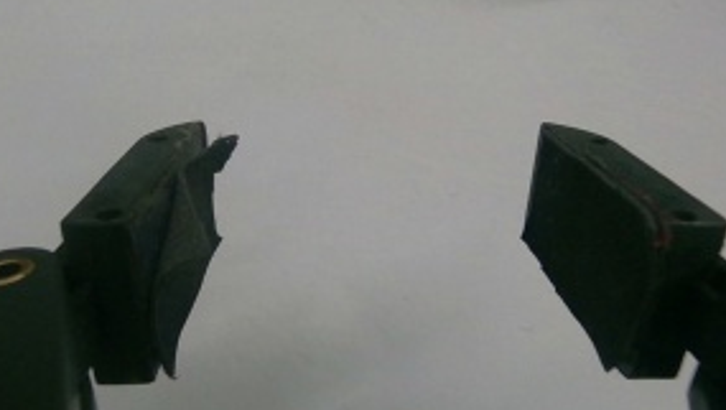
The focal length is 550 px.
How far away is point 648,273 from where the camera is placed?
8.0cm

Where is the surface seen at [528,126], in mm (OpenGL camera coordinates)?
(71, 34, -239)

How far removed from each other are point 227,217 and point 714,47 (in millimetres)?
307

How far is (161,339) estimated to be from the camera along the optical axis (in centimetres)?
8.2

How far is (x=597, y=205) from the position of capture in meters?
0.091

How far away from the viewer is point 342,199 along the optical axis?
0.623 ft

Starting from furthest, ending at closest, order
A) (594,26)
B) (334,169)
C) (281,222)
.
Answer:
(594,26) > (334,169) > (281,222)

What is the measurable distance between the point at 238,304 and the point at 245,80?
0.340 feet

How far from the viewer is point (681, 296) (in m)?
0.081

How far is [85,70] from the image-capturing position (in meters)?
0.208

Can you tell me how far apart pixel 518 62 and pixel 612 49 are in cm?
6.6

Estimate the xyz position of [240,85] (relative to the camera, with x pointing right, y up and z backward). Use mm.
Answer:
(-49, 48, -219)

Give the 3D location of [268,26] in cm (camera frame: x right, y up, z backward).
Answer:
(-4.3, 8.2, -25.1)

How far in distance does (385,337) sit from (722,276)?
0.310 feet

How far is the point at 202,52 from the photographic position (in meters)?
0.229

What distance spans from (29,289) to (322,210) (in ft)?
0.399

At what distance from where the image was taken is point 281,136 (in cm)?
20.5

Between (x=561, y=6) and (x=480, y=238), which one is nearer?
(x=480, y=238)

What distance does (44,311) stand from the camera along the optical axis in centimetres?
6.4

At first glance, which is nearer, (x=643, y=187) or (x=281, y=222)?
(x=643, y=187)

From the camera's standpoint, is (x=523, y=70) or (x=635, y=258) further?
(x=523, y=70)

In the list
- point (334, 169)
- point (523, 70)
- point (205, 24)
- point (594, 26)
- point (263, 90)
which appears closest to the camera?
point (334, 169)

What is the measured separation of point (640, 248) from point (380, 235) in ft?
0.352
